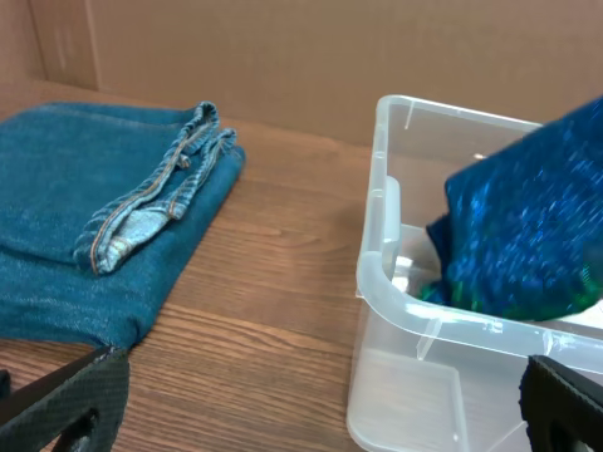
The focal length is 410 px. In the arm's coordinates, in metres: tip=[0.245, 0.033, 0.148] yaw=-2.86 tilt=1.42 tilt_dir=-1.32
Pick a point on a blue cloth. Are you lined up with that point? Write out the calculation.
Blue cloth: at (573, 226)
Where the gripper would land if it went straight down: below the image
Error right in the image ≈ 0.156 m
Error up in the image ≈ 0.139 m
Image right, in the arm's axes = (cos(yaw), sin(yaw)) = (cos(-2.86), sin(-2.86)) = (-0.961, -0.278)
Image up, in the arm's axes = (-sin(yaw), cos(yaw)) = (0.278, -0.961)
Move = error right · image right + error up · image up = 0.156 · (-0.961, -0.278) + 0.139 · (0.278, -0.961) = (-0.111, -0.177) m
Target = tip + move = (0.245, 0.033) + (-0.111, -0.177) = (0.134, -0.144) m
Length of the move = √((-0.111)² + (-0.177)²) = 0.209 m
Lined up (within 0.02 m)? 0.209 ≥ 0.02, so no
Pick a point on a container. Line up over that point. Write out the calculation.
Container: at (387, 252)
Where the gripper would land if it went straight down: below the image
Error right in the image ≈ 0.034 m
Error up in the image ≈ 0.086 m
Image right, in the arm's axes = (cos(yaw), sin(yaw)) = (cos(-2.86), sin(-2.86)) = (-0.961, -0.278)
Image up, in the arm's axes = (-sin(yaw), cos(yaw)) = (0.278, -0.961)
Move = error right · image right + error up · image up = 0.034 · (-0.961, -0.278) + 0.086 · (0.278, -0.961) = (-0.009, -0.092) m
Target = tip + move = (0.245, 0.033) + (-0.009, -0.092) = (0.236, -0.059) m
Length of the move = √((-0.009)² + (-0.092)²) = 0.092 m
Lined up to begin with (within 0.02 m)? 0.092 ≥ 0.02, so no
